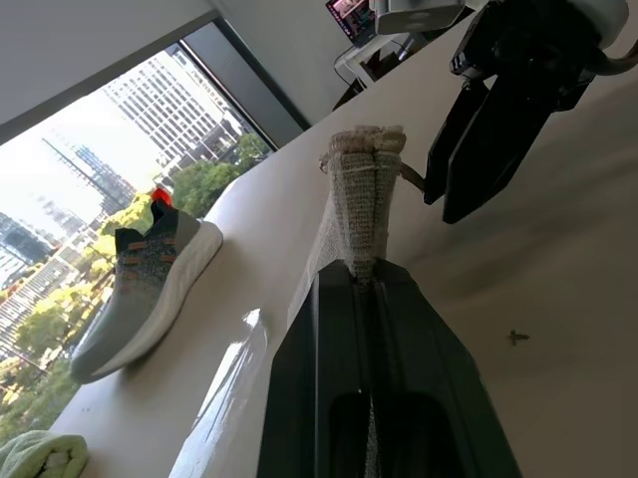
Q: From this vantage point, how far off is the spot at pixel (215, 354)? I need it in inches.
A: ~13.2 in
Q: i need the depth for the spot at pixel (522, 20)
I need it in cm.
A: ~15.8 cm
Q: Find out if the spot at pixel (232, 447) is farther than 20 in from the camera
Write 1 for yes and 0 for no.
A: 0
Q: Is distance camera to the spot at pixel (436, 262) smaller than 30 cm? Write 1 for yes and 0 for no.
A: 1
